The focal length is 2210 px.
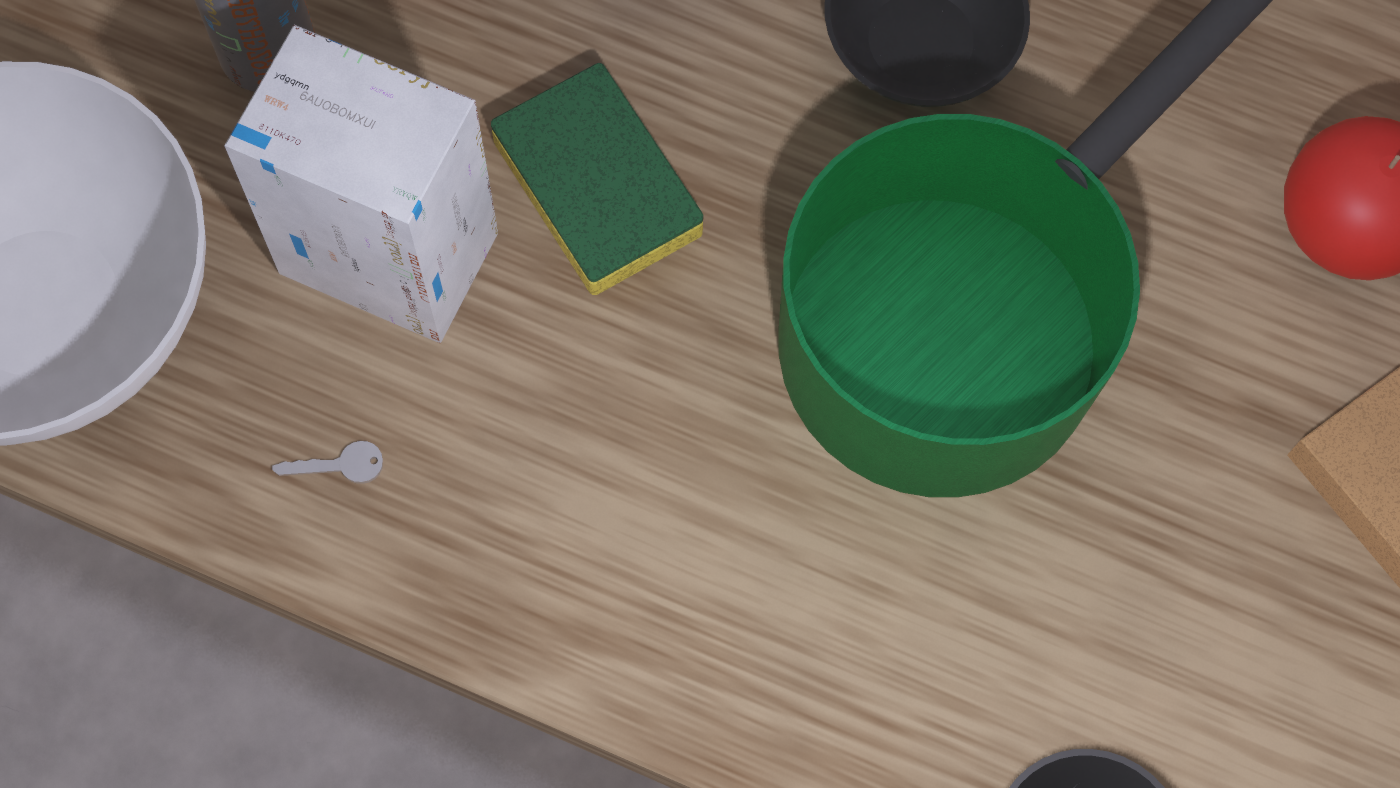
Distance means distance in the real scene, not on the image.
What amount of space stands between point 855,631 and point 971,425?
122 mm

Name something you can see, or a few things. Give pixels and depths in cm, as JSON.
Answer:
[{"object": "box", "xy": [366, 182], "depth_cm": 99.7}, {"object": "pot", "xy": [971, 284], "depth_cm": 114.9}]

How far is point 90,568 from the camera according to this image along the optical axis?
80.51 inches

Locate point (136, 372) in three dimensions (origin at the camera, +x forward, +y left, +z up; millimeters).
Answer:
(1045, 266, 10)

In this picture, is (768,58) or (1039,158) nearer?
(1039,158)

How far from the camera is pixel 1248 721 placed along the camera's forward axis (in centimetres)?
108.0

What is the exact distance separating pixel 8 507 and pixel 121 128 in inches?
40.85

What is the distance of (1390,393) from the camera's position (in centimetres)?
110.9

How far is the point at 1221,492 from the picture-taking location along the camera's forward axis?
111.8 cm

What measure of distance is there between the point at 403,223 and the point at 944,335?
0.30 metres

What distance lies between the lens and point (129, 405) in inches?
44.22

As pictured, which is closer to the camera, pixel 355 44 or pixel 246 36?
pixel 246 36

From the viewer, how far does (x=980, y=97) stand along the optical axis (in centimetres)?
118.8

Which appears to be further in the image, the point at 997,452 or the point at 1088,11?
the point at 1088,11

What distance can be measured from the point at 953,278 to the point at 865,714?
23.3 cm

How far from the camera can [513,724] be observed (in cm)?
200.4

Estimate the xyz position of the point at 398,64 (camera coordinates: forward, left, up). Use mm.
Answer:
(1189, 162, 177)

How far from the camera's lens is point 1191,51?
1.08 meters
